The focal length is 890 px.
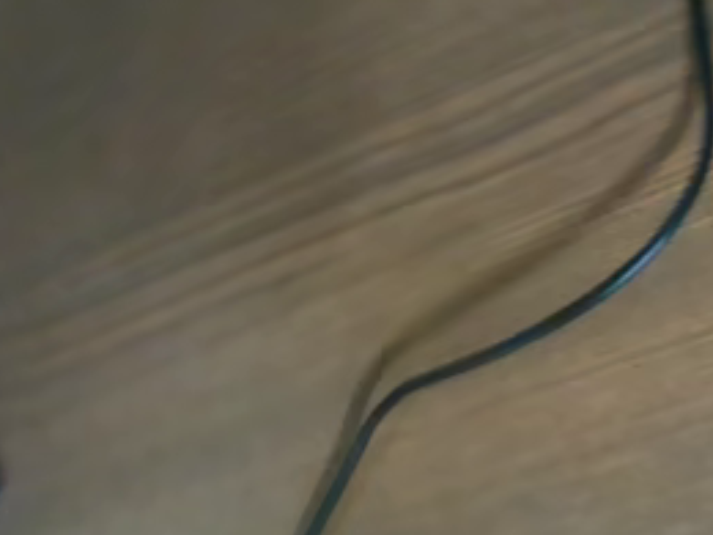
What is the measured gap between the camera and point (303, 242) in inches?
13.16

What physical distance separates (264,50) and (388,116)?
0.053 metres

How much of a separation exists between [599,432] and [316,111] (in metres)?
0.148

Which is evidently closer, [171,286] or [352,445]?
[352,445]

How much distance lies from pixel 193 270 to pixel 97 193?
52 millimetres

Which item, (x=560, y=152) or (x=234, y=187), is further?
(x=234, y=187)

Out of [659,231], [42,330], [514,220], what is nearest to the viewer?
[659,231]

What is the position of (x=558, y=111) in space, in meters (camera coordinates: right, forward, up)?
(0.065, 0.282, 0.050)

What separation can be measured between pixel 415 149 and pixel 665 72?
87 millimetres

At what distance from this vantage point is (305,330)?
0.338 metres

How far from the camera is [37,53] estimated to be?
15.17 inches

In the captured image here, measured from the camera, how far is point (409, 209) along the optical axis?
0.312 m

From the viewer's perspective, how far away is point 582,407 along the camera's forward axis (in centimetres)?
28.7

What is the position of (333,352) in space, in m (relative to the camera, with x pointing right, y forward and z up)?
(-0.007, 0.333, -0.031)

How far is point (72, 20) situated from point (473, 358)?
7.94 inches

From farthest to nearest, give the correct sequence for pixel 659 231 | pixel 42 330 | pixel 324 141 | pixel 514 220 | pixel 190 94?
pixel 42 330 > pixel 190 94 > pixel 324 141 > pixel 514 220 > pixel 659 231

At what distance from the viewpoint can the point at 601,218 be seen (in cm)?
27.8

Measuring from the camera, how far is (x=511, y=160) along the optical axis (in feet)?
0.956

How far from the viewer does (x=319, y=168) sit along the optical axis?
0.327 metres

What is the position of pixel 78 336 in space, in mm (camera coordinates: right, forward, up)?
(-110, 392, -29)

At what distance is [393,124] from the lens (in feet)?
1.022

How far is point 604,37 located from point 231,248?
157 millimetres

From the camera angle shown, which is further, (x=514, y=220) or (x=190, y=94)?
(x=190, y=94)
